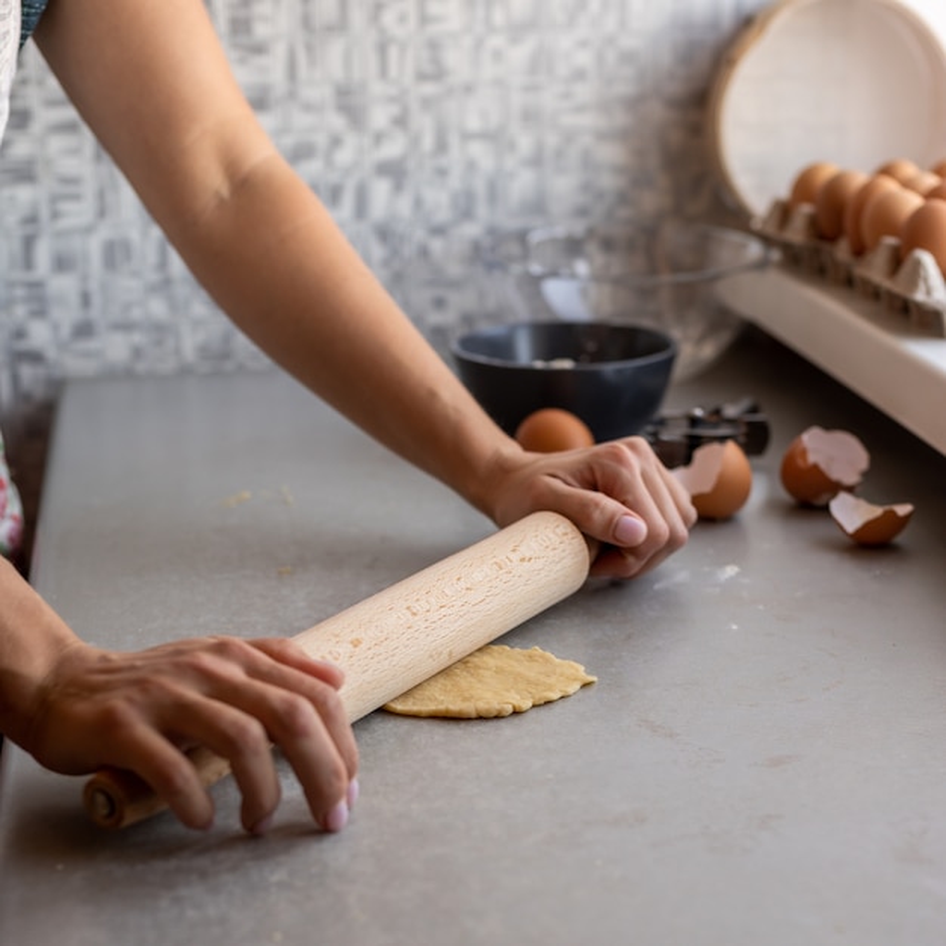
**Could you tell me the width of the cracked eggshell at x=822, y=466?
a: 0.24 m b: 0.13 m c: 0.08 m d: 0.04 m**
d

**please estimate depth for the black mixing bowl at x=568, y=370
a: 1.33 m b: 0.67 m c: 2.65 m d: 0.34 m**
a

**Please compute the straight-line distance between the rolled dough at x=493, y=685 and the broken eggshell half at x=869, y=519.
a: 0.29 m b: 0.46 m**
a

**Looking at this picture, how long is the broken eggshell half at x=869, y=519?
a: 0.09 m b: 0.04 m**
b

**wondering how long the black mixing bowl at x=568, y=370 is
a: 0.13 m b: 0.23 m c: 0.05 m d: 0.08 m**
a

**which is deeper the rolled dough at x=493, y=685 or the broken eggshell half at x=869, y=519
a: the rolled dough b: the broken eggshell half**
b

